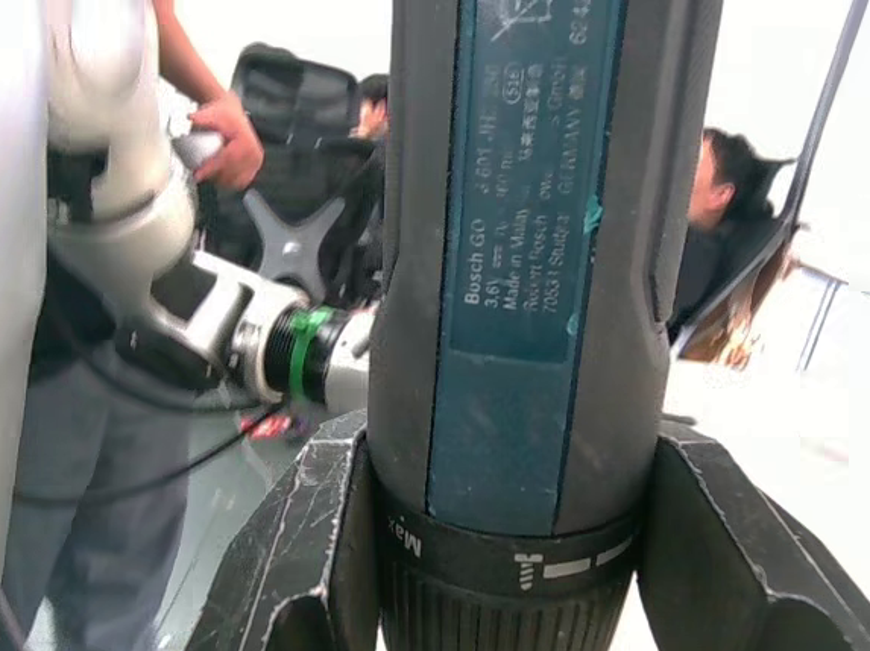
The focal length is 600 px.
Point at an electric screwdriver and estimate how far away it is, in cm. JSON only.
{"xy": [545, 140], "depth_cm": 6.0}
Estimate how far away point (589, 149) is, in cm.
6.1
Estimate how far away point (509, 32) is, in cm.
5.8
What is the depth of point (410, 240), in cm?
6.6
